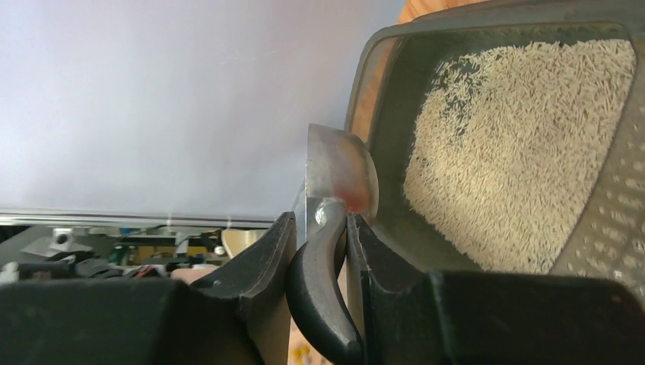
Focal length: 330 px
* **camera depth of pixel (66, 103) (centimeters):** 59.4
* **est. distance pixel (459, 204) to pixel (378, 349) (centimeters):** 34.7
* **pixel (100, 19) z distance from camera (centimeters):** 50.6
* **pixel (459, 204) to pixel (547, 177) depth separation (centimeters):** 9.3
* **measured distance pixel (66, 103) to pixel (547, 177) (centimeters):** 74.7
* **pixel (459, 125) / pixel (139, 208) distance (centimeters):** 79.0
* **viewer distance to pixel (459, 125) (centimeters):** 39.0
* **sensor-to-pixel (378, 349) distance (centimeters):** 6.5
